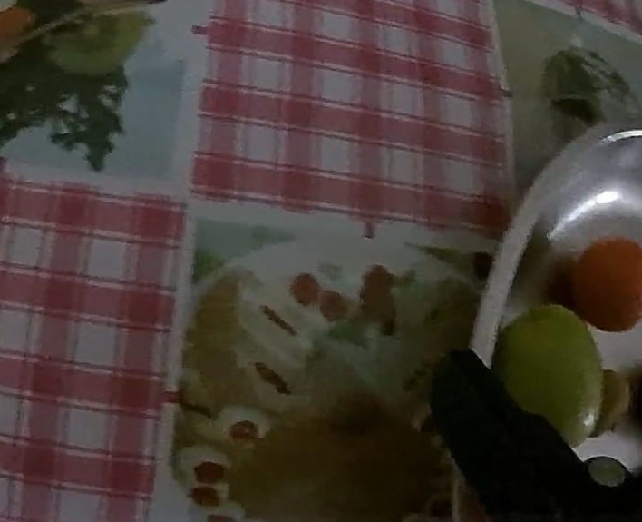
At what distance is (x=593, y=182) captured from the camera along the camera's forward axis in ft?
0.70

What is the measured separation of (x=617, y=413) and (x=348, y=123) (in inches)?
5.97

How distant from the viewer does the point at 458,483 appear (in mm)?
154

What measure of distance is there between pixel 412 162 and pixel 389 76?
34mm

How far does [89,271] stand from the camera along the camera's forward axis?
6.30 inches

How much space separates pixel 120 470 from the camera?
0.505ft

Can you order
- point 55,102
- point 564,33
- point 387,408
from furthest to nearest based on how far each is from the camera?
point 564,33
point 387,408
point 55,102

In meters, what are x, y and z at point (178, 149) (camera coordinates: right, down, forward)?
(-0.046, -0.036, 0.175)

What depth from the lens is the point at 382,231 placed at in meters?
0.19

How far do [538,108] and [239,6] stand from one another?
0.14 meters

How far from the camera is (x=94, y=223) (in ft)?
0.53

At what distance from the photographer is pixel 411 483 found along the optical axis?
0.18 m

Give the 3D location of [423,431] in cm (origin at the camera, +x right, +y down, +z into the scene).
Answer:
(3.7, 5.9, 18.7)

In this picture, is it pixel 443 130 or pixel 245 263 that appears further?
pixel 443 130

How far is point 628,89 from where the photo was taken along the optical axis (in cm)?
25.4

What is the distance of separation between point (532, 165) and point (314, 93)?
9.8cm

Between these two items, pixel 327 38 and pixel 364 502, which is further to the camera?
pixel 327 38
